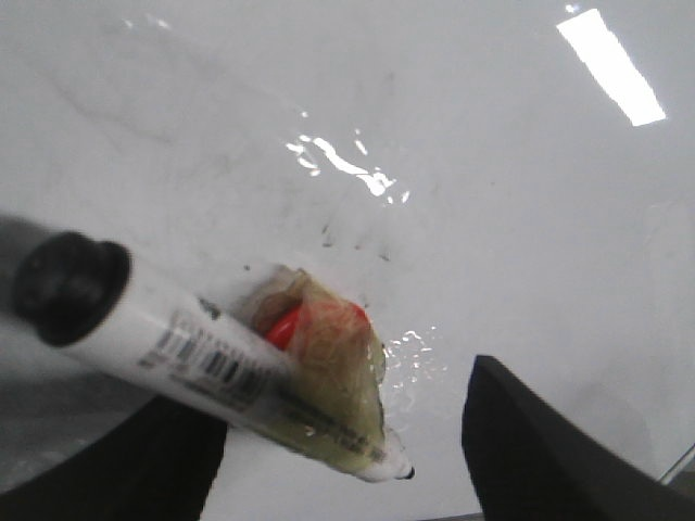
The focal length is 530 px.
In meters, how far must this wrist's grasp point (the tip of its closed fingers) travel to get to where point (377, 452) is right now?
0.016

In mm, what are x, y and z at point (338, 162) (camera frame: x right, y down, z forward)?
(-2, -16, 112)

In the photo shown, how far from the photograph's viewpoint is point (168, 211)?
0.100 m

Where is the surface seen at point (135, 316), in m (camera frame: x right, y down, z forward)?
(-0.028, 0.010, 0.071)

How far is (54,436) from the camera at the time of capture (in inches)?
4.53

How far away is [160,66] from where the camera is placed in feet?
0.279

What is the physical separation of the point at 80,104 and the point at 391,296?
91 mm

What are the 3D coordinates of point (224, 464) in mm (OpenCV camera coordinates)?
(-35, 63, 151)

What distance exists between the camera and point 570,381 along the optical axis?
0.250 metres

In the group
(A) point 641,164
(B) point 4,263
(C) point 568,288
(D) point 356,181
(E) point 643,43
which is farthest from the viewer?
(C) point 568,288

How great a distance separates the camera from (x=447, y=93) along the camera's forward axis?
0.116m

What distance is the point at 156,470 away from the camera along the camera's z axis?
0.076 metres

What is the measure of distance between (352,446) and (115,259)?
0.212ft

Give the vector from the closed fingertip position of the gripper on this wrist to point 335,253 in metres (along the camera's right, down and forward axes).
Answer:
(-0.003, -0.030, 0.011)

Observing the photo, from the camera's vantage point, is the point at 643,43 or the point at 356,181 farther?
the point at 643,43

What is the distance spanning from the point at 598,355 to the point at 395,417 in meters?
0.117

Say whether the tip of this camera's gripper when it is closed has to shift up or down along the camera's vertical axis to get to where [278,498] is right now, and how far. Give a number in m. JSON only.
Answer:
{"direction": "down", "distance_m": 0.052}

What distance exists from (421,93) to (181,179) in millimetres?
52

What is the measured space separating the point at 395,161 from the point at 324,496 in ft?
0.434

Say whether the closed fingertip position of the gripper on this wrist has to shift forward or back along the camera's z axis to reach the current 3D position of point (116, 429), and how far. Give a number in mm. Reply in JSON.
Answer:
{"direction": "back", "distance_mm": 37}

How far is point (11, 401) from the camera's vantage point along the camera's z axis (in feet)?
0.345

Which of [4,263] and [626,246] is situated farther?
[626,246]

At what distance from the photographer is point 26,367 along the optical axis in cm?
10.3

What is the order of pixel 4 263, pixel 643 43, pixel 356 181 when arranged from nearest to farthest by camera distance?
pixel 4 263 → pixel 356 181 → pixel 643 43

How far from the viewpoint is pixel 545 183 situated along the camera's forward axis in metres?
0.152

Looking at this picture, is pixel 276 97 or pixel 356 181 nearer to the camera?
pixel 276 97

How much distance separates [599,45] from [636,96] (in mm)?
28
